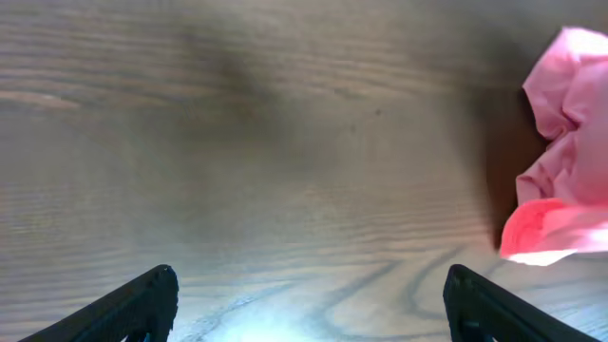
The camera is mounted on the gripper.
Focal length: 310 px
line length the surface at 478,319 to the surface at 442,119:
33 cm.
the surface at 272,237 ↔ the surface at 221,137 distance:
11 cm.
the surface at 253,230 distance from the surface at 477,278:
23 cm.
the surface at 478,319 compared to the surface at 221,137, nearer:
The surface at 478,319.
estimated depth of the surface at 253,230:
29 cm.
